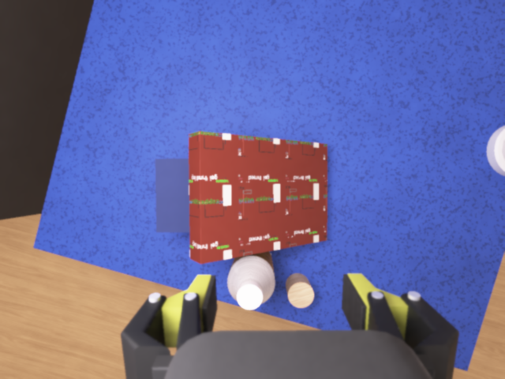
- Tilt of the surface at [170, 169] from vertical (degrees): 90
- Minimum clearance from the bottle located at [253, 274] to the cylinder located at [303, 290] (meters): 0.035
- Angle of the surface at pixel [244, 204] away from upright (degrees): 52
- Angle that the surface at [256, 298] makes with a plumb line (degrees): 90
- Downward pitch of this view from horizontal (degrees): 87
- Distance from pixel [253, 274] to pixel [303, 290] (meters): 0.131
